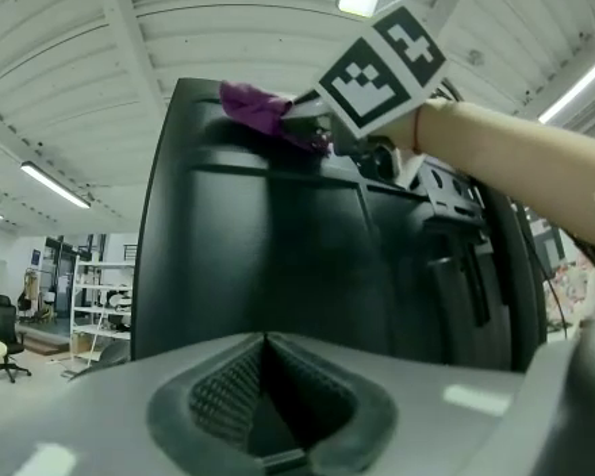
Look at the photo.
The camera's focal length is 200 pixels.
Checking: how far is the spot at <308, 263> from my camera right now?
(A) 128 mm
(B) 228 mm
(C) 408 mm
(B) 228 mm

Depth check: is the spot at <314, 154> in front of the spot at <195, 271> from the camera's point of view?
(A) Yes
(B) No
(B) No

What's the straight distance from the spot at <308, 263> over to the spot at <222, 260>?
(A) 50 mm
(B) 94 mm
(C) 177 mm
(B) 94 mm

What distance is the spot at <222, 260> from the camera at?
(A) 119 mm
(B) 190 mm
(C) 304 mm
(B) 190 mm

